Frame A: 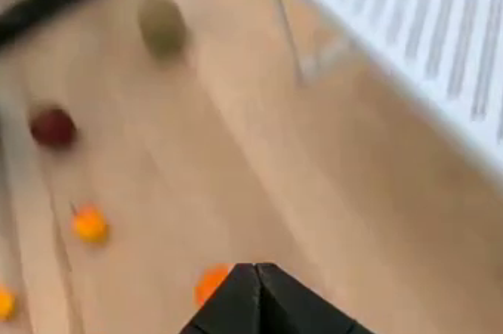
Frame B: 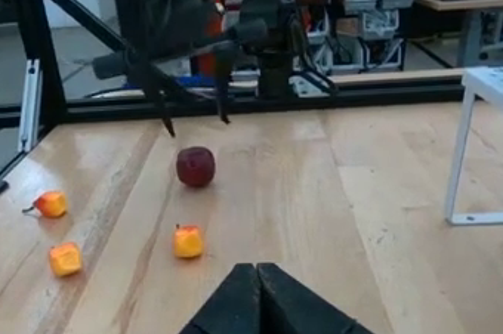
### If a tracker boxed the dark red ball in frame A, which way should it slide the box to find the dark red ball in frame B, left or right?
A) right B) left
A

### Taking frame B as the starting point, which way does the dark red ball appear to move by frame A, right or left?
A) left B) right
A

